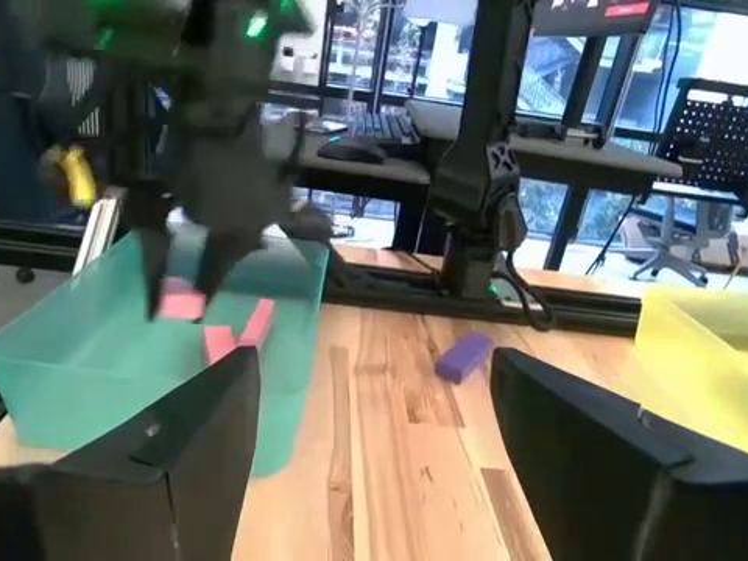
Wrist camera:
To come in line with the gripper, the purple-blue block at (463, 357) has to travel across the image to the left.
From the camera's view, relative to the purple-blue block at (463, 357), the pink block at (256, 329) is on the left.
